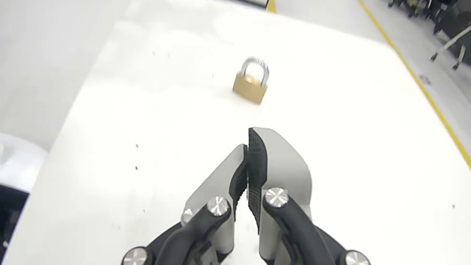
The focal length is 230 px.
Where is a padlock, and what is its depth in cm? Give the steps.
Pixel: (247, 86)
Opposite edges: (238, 73), (266, 85)
Span in pixels = √((266 - 238)² + (85 - 73)²) = 30 px
Physical span ≈ 4.1 cm
Distance = focal length · physical span / span in pixels = 230 · 4.1 / 30 = 31.4 cm
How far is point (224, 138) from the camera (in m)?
0.28
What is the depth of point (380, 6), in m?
3.09
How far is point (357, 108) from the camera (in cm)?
37.3
